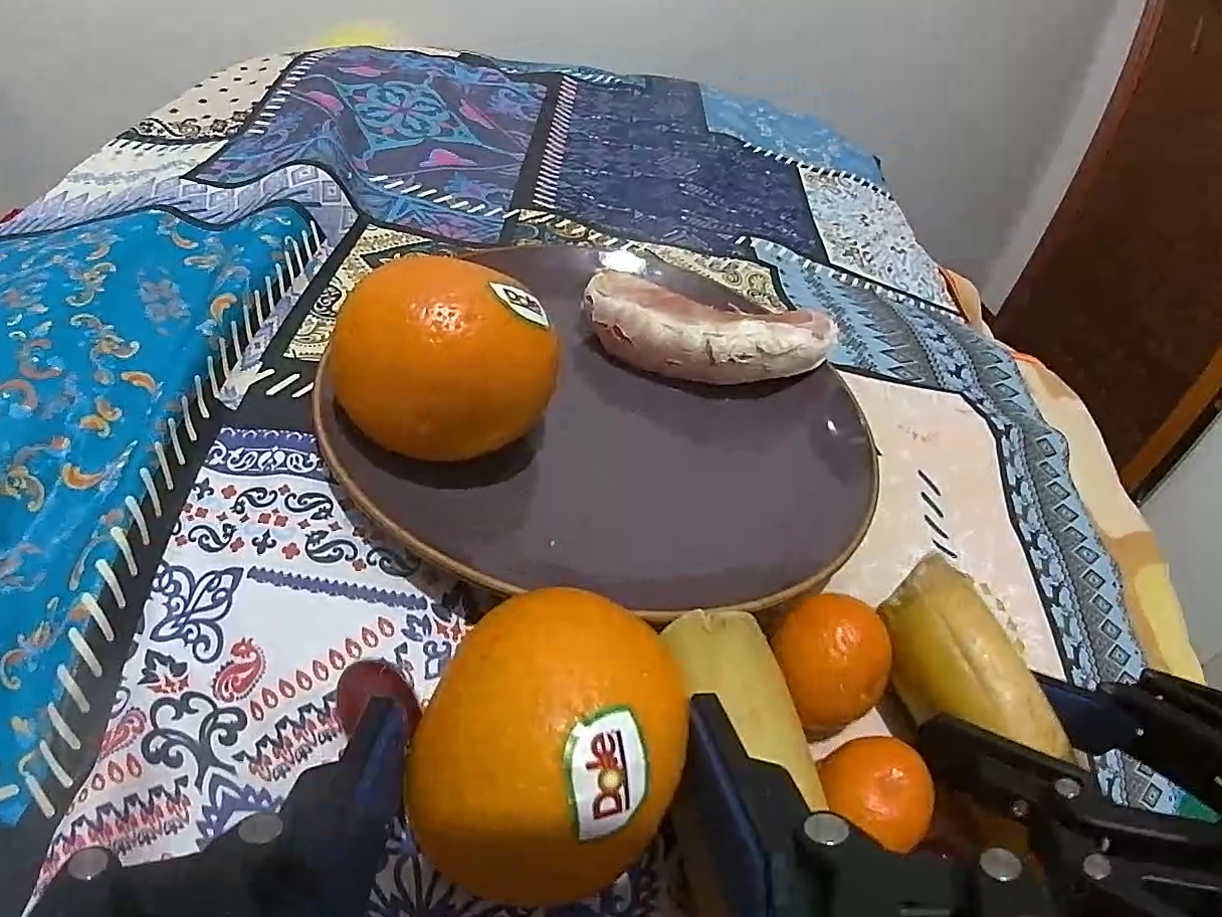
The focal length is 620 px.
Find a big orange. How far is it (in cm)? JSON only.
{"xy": [547, 749], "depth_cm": 8.8}
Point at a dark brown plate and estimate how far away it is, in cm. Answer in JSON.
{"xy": [658, 496], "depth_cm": 19.2}
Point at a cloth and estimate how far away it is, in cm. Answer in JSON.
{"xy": [402, 151], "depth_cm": 31.8}
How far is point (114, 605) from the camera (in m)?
0.13
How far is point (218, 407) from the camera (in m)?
0.18
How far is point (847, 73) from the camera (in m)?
1.01
